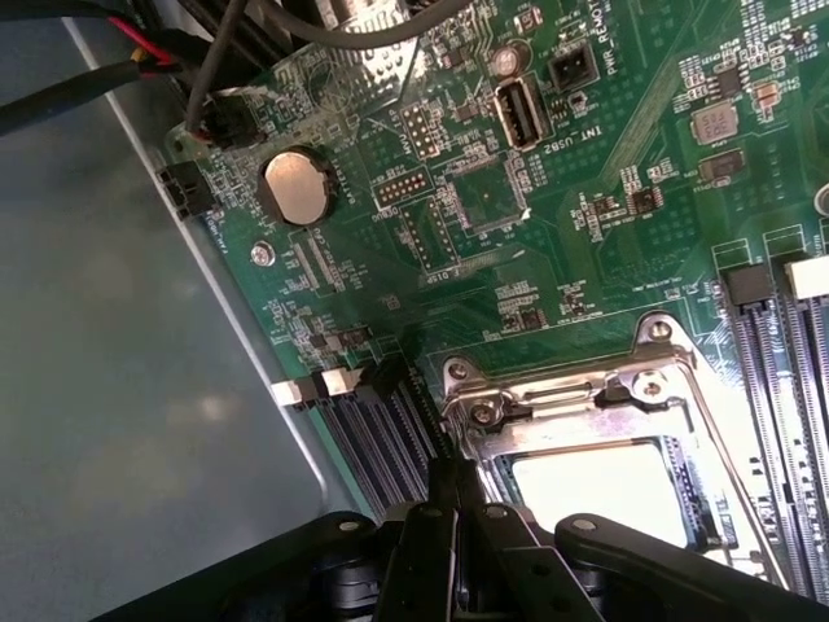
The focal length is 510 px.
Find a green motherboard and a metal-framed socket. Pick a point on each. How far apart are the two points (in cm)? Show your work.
Green motherboard: pixel (518, 206), depth: about 12.7 cm
Metal-framed socket: pixel (558, 402), depth: about 14.0 cm
Gap across the image: about 5.3 cm
Depth gap = 14.0 - 12.7 = 1.3 cm
Distance = sqrt(gap across the image^2 + depth gap^2) = sqrt(5.3^2 + 1.3^2) = 5.5 cm
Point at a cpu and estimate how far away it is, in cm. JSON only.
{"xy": [606, 486], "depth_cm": 14.4}
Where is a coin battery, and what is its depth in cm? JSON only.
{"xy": [299, 185], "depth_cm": 14.0}
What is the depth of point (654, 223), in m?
0.118
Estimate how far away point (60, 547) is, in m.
0.111
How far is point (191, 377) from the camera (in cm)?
15.0
